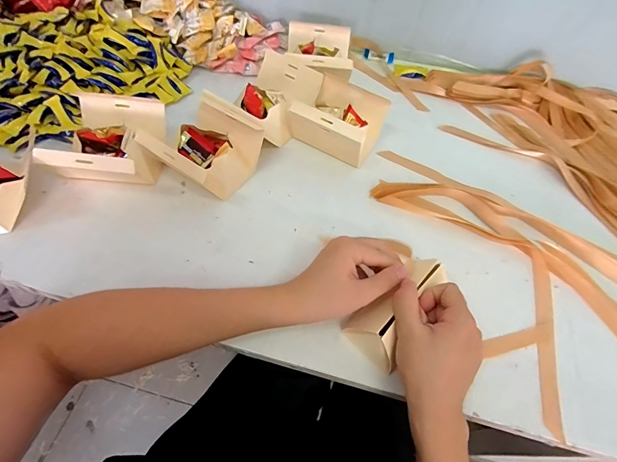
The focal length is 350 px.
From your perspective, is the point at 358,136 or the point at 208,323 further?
the point at 358,136

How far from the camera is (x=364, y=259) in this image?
0.385 meters

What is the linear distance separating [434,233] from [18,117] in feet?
2.224

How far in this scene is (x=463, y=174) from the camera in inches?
23.45

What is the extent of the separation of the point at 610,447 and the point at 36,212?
30.09 inches

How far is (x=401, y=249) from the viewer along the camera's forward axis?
16.87 inches

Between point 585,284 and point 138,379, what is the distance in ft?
3.566

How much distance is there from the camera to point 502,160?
60.2 cm

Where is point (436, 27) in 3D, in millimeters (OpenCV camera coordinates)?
(264, -419, 709)

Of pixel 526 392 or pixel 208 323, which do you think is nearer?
pixel 208 323

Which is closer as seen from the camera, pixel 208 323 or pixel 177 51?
pixel 208 323

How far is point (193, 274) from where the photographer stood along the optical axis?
17.91 inches

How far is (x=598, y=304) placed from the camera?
0.469 m

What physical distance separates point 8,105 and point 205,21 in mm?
377

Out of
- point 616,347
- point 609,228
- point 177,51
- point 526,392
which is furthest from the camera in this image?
point 177,51

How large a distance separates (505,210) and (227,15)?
0.647 meters

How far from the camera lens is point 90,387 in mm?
976

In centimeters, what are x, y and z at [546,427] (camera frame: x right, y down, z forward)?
(26.1, 21.6, 37.9)

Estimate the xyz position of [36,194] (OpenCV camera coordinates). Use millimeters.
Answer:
(-384, -52, 487)

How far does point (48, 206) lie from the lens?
0.487 metres

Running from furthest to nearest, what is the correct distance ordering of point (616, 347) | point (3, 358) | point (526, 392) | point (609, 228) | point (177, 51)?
point (177, 51)
point (609, 228)
point (616, 347)
point (526, 392)
point (3, 358)

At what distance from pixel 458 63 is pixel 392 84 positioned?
0.580ft

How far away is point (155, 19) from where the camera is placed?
2.291 feet
